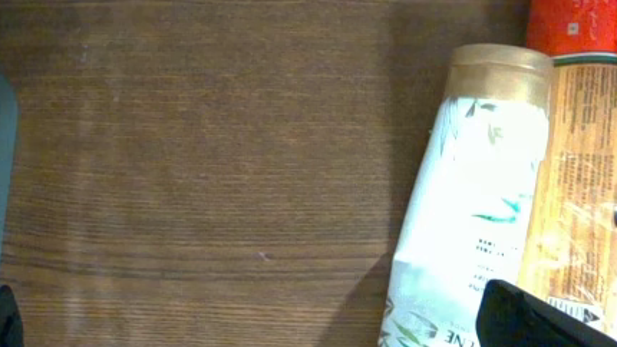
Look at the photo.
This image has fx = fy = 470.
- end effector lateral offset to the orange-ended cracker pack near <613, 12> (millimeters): right 180
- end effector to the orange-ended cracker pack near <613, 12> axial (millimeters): 164
